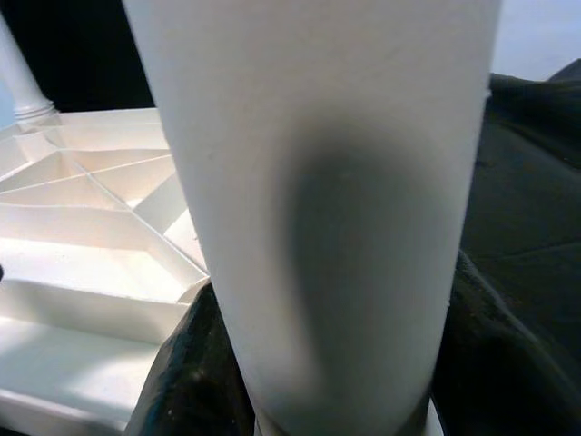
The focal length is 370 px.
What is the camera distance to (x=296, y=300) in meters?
0.05

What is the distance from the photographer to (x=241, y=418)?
6.1cm

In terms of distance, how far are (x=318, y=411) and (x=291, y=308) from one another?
0.064 feet

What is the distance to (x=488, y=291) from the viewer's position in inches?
2.50

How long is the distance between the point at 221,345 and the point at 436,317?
0.114ft

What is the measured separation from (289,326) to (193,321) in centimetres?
2.1

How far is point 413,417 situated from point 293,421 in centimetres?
2.0

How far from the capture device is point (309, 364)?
0.05 meters

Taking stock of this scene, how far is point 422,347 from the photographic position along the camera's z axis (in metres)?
0.06

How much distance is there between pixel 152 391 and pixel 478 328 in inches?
2.05

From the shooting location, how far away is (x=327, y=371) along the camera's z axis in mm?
54

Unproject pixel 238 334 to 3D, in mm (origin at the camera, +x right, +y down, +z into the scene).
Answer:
(-8, 19, 58)

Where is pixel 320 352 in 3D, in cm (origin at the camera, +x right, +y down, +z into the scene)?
(0.4, 2.0, 5.3)

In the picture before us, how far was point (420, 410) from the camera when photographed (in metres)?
0.06

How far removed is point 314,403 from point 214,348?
0.72 inches

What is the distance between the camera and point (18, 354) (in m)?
0.18

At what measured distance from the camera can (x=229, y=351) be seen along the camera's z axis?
0.06m

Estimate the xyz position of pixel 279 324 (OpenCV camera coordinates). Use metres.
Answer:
(-0.002, 0.016, 0.053)
